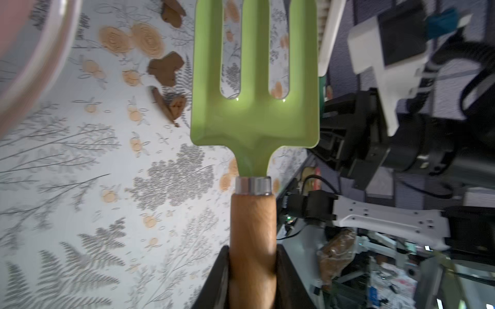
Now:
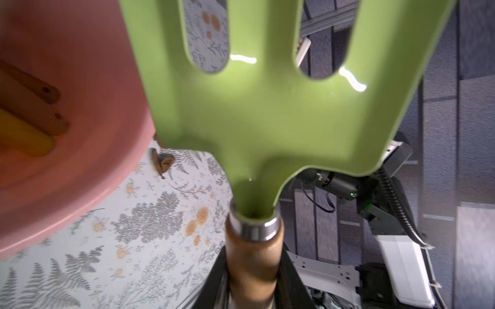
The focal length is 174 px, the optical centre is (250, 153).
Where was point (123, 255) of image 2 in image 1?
[153, 224]
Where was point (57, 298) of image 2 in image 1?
[88, 281]
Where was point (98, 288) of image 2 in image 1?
[134, 262]
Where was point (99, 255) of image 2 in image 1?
[123, 228]
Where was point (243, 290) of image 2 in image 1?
moved
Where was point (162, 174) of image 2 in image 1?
[175, 121]
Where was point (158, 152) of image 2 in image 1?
[162, 92]
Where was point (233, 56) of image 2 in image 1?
moved
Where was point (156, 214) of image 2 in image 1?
[179, 172]
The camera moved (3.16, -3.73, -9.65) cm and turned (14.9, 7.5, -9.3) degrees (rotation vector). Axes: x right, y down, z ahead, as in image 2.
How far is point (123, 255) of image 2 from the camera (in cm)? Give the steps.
Same point in image 1: (153, 224)
Lens distortion: small, but non-square pixels can throw off triangulation
Depth by eye ≈ 28.5 cm
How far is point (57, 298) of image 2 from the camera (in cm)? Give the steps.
Same point in image 1: (88, 281)
Lens distortion: small, but non-square pixels can throw off triangulation
Depth by eye ≈ 22.0 cm
